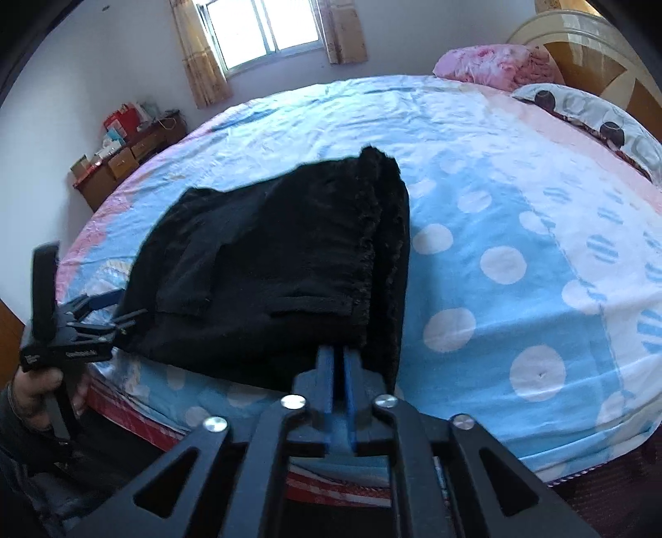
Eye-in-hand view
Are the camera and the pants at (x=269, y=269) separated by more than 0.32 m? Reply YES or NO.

NO.

